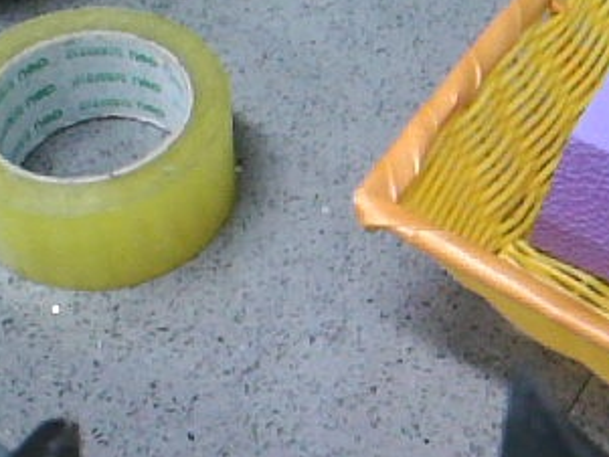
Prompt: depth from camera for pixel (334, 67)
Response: 0.457 meters.

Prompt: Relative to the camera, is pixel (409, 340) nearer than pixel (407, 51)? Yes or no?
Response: Yes.

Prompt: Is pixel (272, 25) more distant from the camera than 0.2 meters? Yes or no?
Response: Yes.

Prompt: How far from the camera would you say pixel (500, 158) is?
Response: 0.365 meters.

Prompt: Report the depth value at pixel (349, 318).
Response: 0.374 meters.

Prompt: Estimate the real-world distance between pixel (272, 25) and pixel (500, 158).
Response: 0.157 meters.

